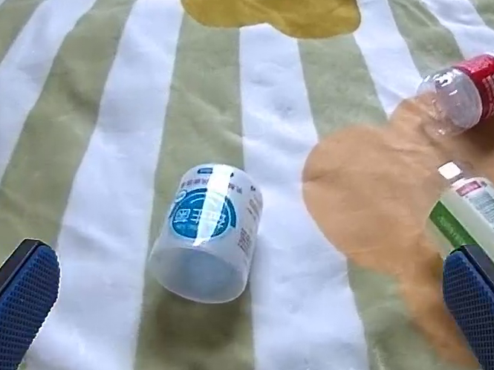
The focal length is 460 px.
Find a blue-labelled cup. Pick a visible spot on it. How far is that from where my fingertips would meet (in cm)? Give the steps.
Where the fingertips would meet: at (246, 244), depth ~ 13.1 cm
Blue-labelled cup: at (206, 231), depth ~ 26.6 cm
Ahead = object depth - fingertip depth = 26.6 - 13.1 = 13.5 cm
Right of the fingertips ~ -2.4 cm
Down from the fingertips ~ 2.8 cm
Distance = sqrt(ahead**2 + right**2 + down**2) = sqrt(13.5**2 + (-2.4)**2 + 2.8**2) = 14.0 cm
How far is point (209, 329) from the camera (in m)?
0.269
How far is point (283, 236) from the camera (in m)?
0.332
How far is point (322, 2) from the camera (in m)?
0.617
